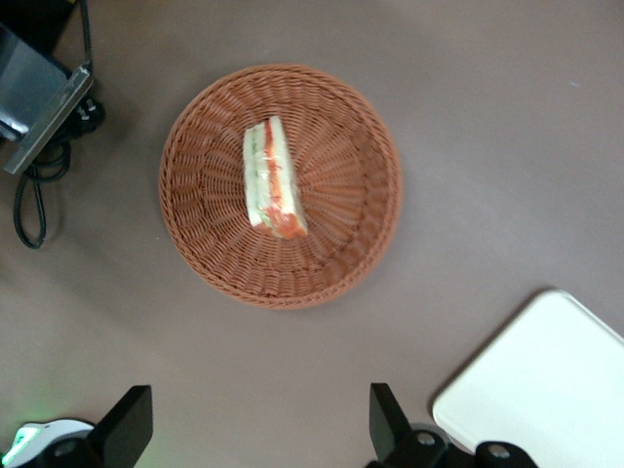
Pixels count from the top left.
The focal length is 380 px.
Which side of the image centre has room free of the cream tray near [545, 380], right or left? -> left
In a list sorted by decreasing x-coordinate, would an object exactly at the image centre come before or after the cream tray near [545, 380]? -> after
